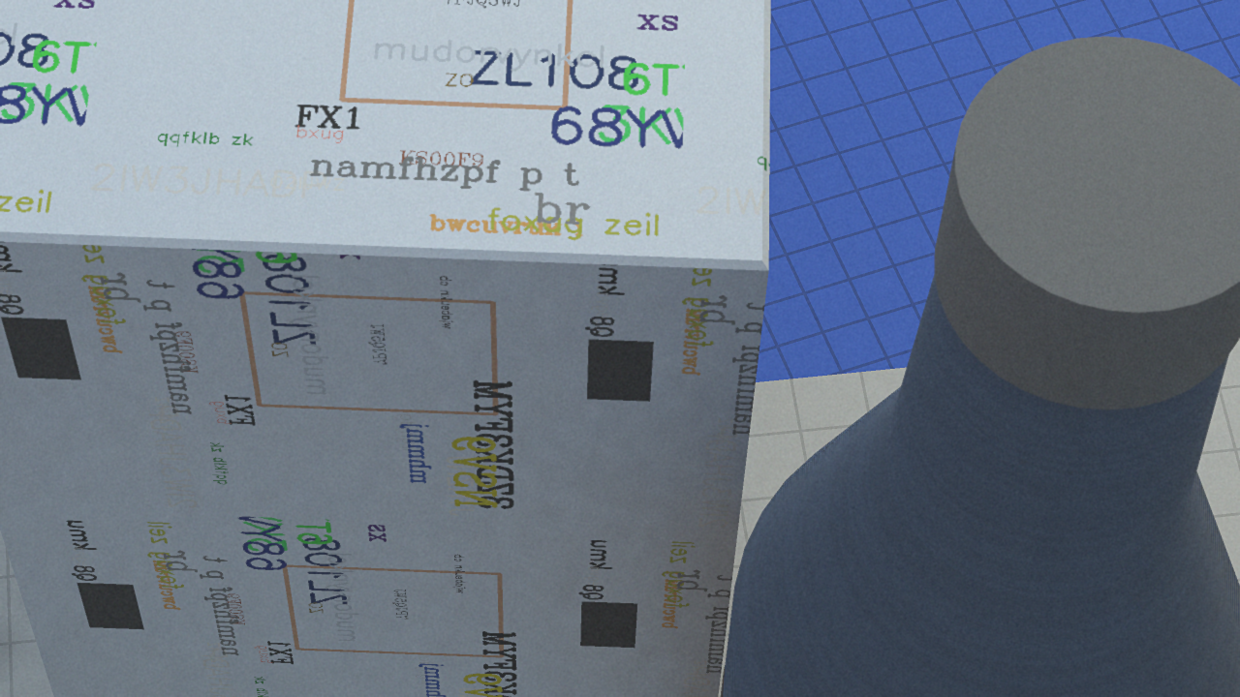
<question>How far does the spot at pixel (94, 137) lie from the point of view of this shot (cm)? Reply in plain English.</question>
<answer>It's roughly 35 cm from the lens.</answer>
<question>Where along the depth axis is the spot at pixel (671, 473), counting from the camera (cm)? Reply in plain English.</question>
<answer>About 38 cm.</answer>
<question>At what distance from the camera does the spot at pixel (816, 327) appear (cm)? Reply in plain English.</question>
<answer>It's 54 cm away.</answer>
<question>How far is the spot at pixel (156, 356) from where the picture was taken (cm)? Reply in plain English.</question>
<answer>Roughly 36 cm from the viewpoint.</answer>
